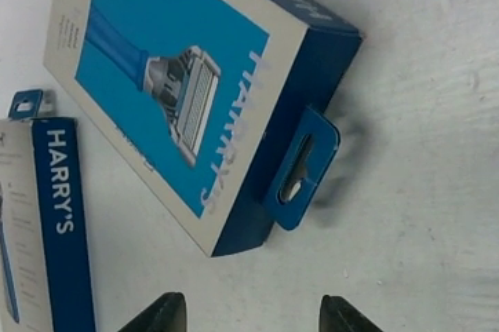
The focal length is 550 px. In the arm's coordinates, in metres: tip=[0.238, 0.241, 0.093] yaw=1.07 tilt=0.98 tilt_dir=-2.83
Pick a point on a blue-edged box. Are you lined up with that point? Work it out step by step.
Blue-edged box: pixel (206, 66)
Where the gripper would land if lowered straight down: (419, 239)
Offset right in the picture ~ -0.087 m
Offset up in the picture ~ 0.064 m
Picture right, in the arm's axes = (cos(yaw), sin(yaw)) = (cos(1.07), sin(1.07)) = (0.480, 0.877)
Picture up, in the arm's axes = (-sin(yaw), cos(yaw)) = (-0.877, 0.480)
Move = offset right * picture right + offset up * picture up = -0.087 * (0.480, 0.877) + 0.064 * (-0.877, 0.480) = (-0.098, -0.046) m
Target = tip + move = (0.238, 0.241) + (-0.098, -0.046) = (0.140, 0.195) m
Distance to move = sqrt((-0.098)**2 + (-0.046)**2) = 0.108 m
Lined up (within 0.02 m)? 0.108 >= 0.02, so no
